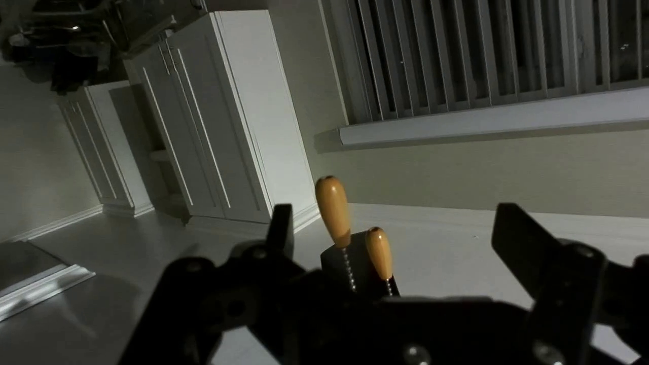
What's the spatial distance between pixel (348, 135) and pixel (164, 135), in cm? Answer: 123.9 cm
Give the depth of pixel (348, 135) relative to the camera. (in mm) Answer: 1792 mm
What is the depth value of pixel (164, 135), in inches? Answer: 91.4 in
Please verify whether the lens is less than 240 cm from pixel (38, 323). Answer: yep
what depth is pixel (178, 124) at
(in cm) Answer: 219.4 cm
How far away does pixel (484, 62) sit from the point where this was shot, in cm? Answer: 133.4 cm
